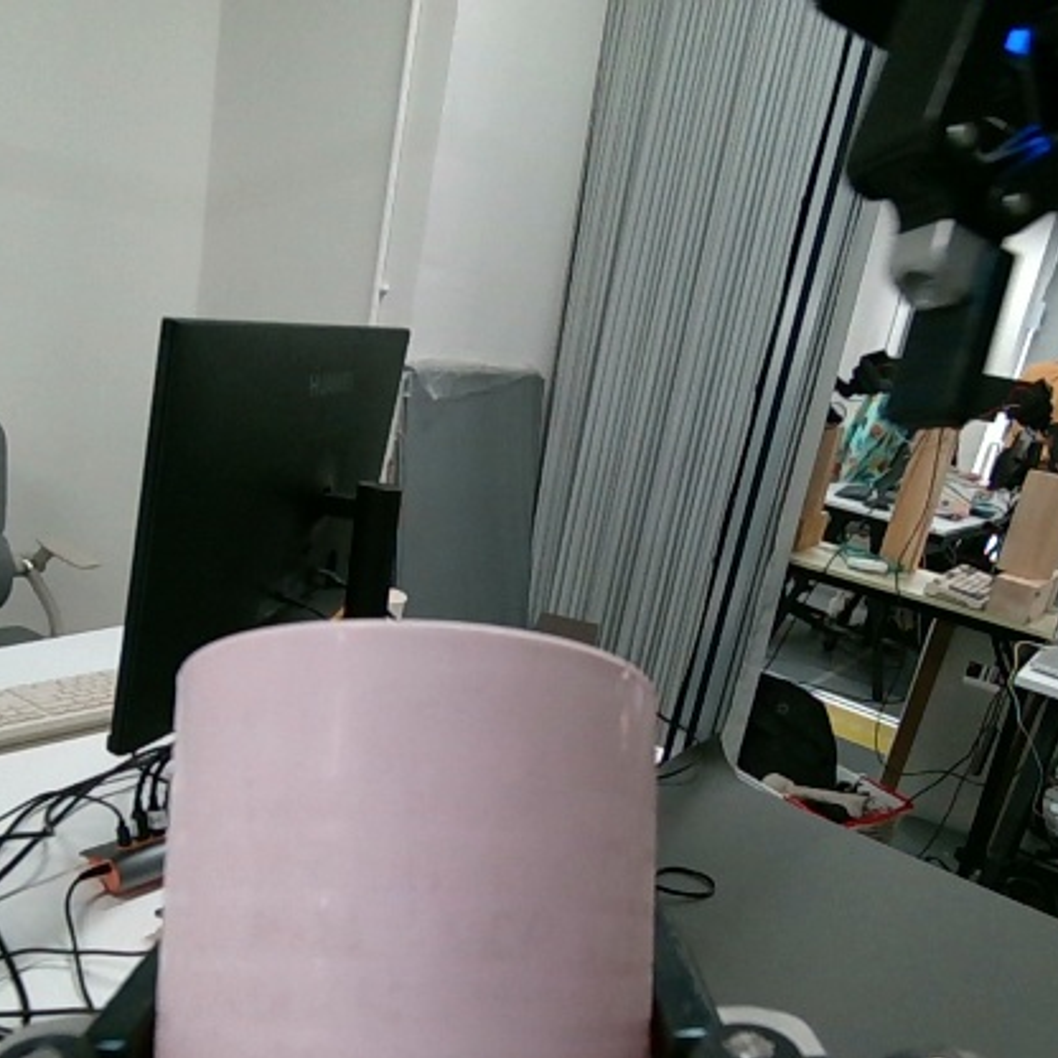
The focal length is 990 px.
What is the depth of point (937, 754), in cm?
273.3
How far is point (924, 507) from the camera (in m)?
2.574
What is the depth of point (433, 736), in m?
0.110
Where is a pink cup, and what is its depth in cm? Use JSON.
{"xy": [405, 972], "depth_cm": 10.4}
